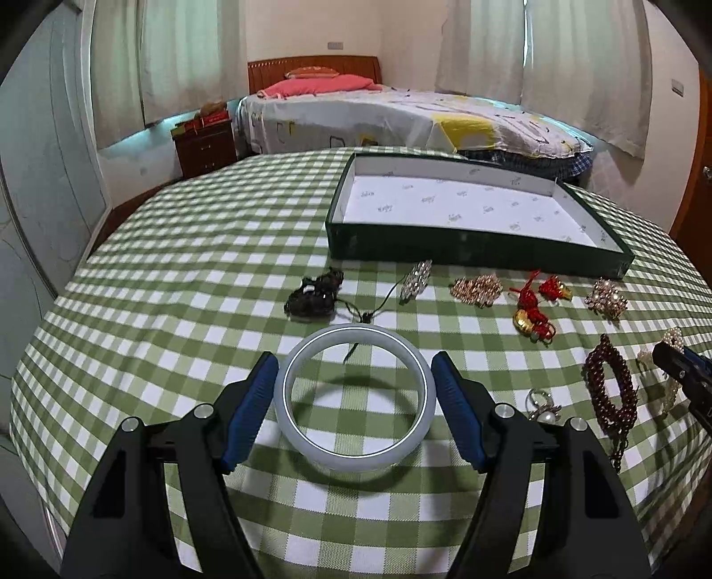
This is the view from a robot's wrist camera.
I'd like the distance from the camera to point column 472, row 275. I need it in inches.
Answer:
8.1 inches
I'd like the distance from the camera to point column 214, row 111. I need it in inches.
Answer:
59.4 inches
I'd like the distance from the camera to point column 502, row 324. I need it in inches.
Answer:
6.6 inches
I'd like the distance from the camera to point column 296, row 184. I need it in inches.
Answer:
13.9 inches
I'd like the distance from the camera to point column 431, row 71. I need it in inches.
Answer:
68.3 inches
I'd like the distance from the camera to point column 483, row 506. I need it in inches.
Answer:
1.5 inches
